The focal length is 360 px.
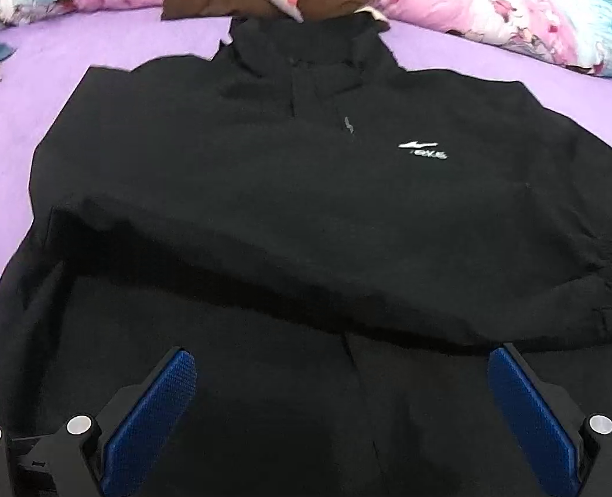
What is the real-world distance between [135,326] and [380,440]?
152 millimetres

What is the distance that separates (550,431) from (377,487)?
0.117m

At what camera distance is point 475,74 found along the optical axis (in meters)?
0.514

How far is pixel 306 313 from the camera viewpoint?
21.1cm

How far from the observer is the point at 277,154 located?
0.270 metres

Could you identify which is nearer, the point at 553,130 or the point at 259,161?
the point at 259,161

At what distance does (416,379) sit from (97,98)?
0.364 m

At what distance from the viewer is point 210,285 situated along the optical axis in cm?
21.6

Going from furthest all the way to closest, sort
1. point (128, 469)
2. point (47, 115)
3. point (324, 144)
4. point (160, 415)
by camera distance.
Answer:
point (47, 115) > point (324, 144) > point (160, 415) > point (128, 469)

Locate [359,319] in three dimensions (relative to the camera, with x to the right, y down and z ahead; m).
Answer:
(0.029, 0.039, 0.198)

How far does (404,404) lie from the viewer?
17.9cm

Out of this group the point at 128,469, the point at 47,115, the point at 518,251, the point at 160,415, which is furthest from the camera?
the point at 47,115

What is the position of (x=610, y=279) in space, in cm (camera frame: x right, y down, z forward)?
(26.1, 2.6, 23.4)

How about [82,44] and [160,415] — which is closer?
[160,415]

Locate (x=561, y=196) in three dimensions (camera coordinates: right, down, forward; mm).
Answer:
(240, -51, 283)

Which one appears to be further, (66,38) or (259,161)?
(66,38)

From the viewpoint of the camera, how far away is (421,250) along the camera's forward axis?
0.231 metres

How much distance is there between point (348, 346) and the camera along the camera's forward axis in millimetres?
197

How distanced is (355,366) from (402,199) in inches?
5.23

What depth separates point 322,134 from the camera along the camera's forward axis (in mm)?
303

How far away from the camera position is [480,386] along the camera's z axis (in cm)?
19.1

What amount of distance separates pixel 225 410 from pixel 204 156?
6.92 inches

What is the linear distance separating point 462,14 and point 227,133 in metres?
0.644
